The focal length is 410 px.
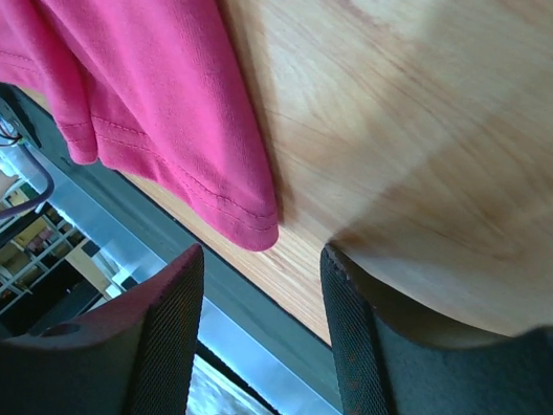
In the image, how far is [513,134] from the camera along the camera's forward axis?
6.9 cm

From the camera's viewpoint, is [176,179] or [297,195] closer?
[297,195]

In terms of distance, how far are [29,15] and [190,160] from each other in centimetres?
7.4

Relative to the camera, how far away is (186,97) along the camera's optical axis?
0.371ft

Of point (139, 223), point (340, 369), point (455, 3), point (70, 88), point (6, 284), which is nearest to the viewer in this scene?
point (455, 3)

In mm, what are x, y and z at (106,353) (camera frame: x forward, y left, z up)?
(59, 25, -22)

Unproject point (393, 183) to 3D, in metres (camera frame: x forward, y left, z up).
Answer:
(0.099, -0.028, 0.006)

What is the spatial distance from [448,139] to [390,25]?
25mm

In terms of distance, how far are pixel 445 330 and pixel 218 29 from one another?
0.262ft

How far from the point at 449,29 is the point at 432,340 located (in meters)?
0.049

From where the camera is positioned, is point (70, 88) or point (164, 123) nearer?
point (164, 123)

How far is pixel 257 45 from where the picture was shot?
0.313 feet

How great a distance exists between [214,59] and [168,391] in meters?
0.080

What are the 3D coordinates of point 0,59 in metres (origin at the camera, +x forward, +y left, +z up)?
(0.198, 0.140, 0.075)

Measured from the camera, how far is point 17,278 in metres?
3.755

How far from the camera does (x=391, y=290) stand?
0.325 feet

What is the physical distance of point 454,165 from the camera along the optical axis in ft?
0.271

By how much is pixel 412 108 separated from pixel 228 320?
31.6cm

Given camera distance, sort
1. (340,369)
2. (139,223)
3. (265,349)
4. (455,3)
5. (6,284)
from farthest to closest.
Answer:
(6,284)
(265,349)
(139,223)
(340,369)
(455,3)

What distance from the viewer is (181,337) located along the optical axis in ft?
0.352

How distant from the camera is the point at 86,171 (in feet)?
1.094

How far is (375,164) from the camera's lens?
98 mm

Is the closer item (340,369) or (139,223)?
(340,369)
